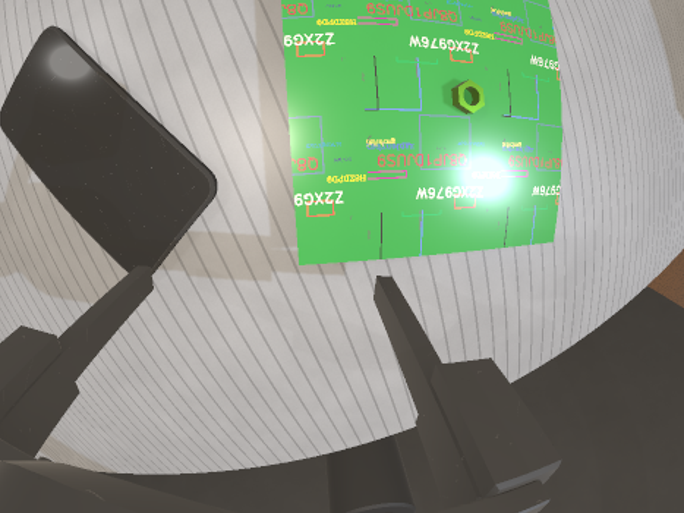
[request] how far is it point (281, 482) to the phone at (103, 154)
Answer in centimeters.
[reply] It comes to 53.1 cm.
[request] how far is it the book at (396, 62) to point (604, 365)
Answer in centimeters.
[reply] It comes to 57.6 cm.
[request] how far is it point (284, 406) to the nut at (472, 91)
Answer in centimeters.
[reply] It comes to 21.0 cm.
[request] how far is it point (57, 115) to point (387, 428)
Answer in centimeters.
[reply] It comes to 29.4 cm.
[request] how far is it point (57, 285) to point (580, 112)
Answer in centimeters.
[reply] It comes to 35.5 cm.
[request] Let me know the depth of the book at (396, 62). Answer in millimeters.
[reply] Somewhere near 113 mm.
